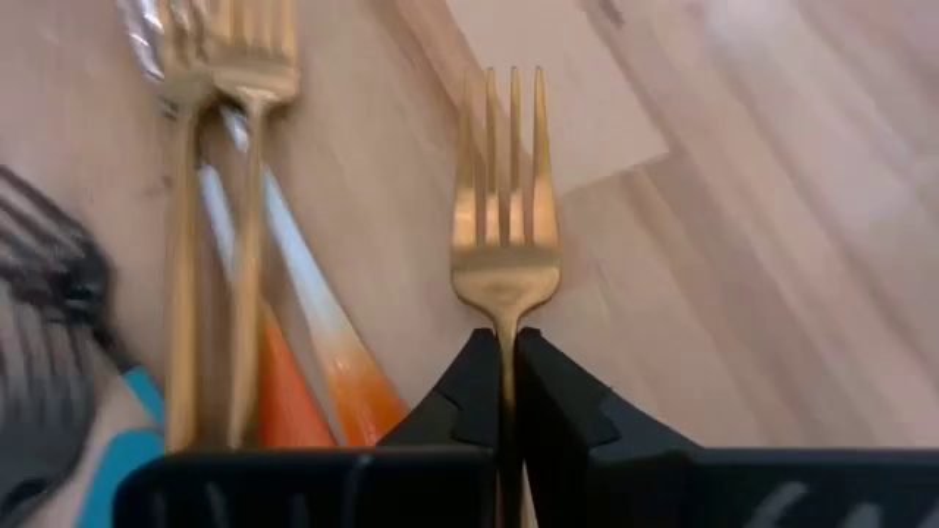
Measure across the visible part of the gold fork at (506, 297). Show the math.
Actual size ≈ 2.3 cm
Endpoints: (459, 297), (549, 297)
Apparent size = 549 - 459 = 90 px
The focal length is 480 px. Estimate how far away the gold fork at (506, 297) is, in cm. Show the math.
Distance = focal length · actual size / apparent size = 480 · 2.3 / 90 = 12.3 cm
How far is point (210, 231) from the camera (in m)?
0.13
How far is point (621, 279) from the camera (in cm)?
13.1
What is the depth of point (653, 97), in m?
0.15
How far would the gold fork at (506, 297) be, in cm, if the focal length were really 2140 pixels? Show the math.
Distance = focal length · actual size / apparent size = 2140 · 2.3 / 90 = 54.7 cm
